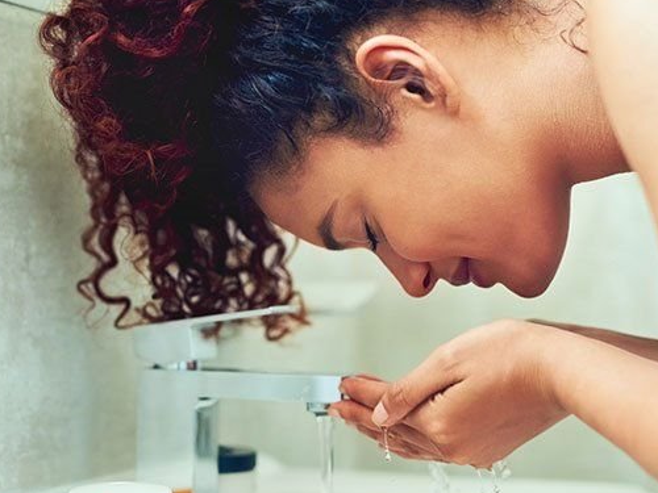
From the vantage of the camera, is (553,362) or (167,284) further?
(167,284)

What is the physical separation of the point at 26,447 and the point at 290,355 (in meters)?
0.45

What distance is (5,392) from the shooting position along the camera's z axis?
1096 millimetres

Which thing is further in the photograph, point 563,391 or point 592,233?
point 592,233

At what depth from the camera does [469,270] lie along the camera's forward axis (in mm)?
1055

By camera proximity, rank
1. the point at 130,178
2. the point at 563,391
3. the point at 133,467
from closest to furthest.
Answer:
1. the point at 563,391
2. the point at 130,178
3. the point at 133,467

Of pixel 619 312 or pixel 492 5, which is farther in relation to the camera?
pixel 619 312

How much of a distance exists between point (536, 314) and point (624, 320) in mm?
108

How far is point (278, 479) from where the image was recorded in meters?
1.41

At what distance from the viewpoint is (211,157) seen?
40.5 inches

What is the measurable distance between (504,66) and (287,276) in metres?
0.51

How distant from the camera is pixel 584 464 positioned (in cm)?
144

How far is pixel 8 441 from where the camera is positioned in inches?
43.3

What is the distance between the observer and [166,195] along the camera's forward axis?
3.55ft

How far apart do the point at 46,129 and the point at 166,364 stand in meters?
0.27

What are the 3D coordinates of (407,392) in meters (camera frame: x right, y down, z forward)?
(0.07, 0.12, 0.96)

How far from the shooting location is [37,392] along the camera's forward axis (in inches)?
45.0

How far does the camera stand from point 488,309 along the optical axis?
145 cm

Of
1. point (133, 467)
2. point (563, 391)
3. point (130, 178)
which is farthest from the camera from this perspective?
point (133, 467)

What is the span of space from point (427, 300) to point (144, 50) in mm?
631

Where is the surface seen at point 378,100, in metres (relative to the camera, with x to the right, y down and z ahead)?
(0.04, -0.12, 0.92)

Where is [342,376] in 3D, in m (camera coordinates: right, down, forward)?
(0.01, 0.12, 1.06)

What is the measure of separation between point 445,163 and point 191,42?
0.23m
